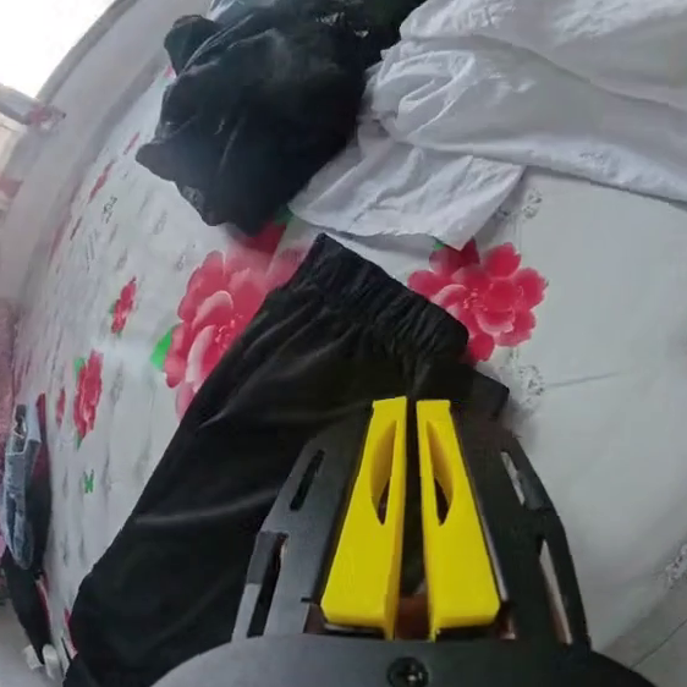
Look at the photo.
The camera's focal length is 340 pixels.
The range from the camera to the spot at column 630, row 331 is 13cm.
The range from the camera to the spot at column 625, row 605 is 9cm.
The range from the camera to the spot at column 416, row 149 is 22cm.
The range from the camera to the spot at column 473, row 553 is 6cm.
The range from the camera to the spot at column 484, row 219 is 18cm.
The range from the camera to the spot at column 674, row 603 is 8cm.
